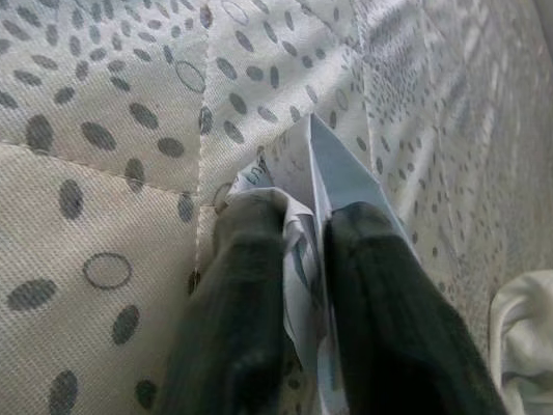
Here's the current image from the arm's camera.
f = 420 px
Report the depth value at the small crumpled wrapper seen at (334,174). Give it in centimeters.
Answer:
12.0 centimeters
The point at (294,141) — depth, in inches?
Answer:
4.7 inches
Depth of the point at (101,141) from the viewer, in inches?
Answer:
3.7 inches
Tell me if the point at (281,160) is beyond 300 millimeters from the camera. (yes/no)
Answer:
No
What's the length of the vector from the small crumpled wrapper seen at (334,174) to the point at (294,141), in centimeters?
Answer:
1.5 centimeters
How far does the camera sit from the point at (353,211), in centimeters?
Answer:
9.3 centimeters
